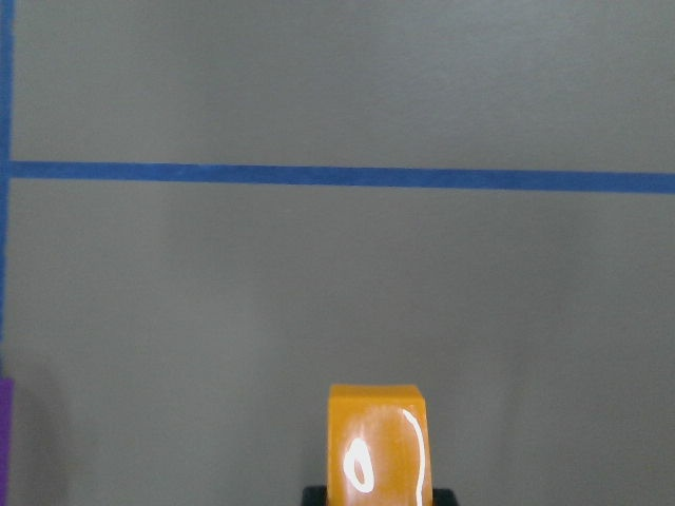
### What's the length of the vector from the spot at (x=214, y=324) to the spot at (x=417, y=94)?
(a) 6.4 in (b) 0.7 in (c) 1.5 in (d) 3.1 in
a

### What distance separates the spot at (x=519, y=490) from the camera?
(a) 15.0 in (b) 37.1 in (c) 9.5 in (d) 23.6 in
c

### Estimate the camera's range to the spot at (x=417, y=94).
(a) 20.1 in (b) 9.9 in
b

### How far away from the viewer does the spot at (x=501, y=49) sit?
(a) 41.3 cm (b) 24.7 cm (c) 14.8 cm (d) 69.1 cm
b

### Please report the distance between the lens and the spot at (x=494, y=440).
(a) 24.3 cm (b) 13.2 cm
a

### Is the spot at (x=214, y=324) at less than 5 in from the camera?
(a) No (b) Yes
a

